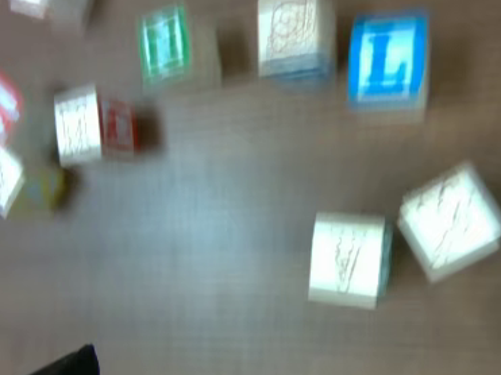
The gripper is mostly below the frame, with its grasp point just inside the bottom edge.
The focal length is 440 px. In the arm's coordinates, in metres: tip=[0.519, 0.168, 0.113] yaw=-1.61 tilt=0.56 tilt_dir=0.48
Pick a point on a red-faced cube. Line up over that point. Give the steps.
Red-faced cube: pixel (95, 122)
Going straight down, the gripper lands at: (385, 300)
Error right in the picture ≈ -0.148 m
Error up in the picture ≈ 0.089 m
Picture right, in the arm's axes = (cos(yaw), sin(yaw)) = (cos(-1.61), sin(-1.61)) = (-0.039, -0.999)
Picture up, in the arm's axes = (-sin(yaw), cos(yaw)) = (0.999, -0.039)
Move = error right × picture right + error up × picture up = -0.148 × (-0.039, -0.999) + 0.089 × (0.999, -0.039) = (0.095, 0.144) m
New position = tip + move = (0.519, 0.168) + (0.095, 0.144) = (0.614, 0.312) m
Length of the move = √(0.095² + 0.144²) = 0.173 m
Lined up before the move (within 0.02 m)? 0.173 ≥ 0.02, so no
